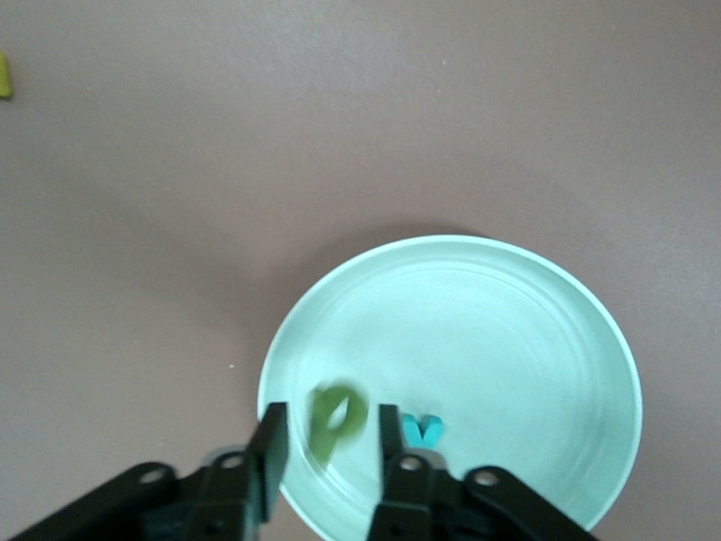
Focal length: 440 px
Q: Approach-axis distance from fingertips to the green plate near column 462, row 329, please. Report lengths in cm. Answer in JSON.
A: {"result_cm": 7.5}
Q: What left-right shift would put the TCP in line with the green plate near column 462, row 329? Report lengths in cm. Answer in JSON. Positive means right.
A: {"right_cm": 6.5}
